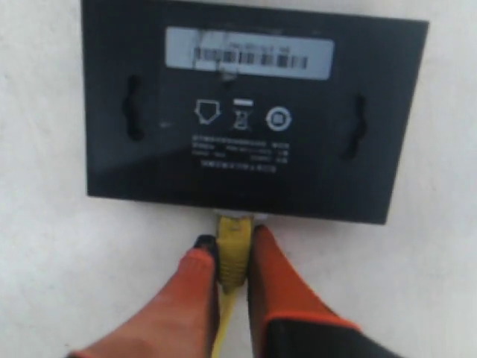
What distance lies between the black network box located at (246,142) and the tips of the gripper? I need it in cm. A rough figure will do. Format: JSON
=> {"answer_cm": 5}
